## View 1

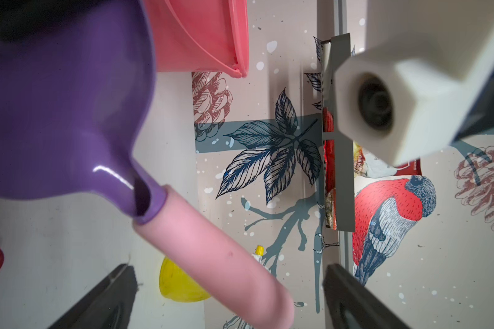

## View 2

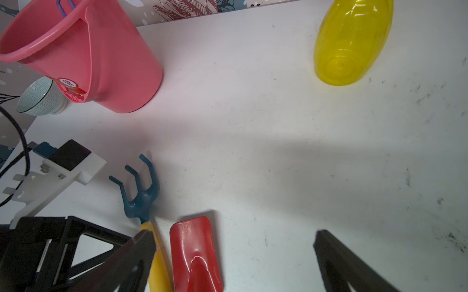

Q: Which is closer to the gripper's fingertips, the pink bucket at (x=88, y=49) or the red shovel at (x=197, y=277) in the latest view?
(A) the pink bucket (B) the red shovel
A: (B) the red shovel
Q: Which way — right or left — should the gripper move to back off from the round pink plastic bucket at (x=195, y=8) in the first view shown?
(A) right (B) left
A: (A) right
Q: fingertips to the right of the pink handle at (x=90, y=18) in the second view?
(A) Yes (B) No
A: (A) Yes
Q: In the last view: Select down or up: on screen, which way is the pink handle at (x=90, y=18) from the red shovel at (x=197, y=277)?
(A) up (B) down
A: (A) up
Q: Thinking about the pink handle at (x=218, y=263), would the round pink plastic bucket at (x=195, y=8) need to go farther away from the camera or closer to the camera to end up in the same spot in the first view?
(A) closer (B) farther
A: (A) closer
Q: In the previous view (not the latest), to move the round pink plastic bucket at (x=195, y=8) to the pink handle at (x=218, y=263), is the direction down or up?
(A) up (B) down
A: (B) down
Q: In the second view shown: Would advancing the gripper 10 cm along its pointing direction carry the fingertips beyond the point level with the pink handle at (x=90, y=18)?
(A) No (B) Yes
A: (A) No
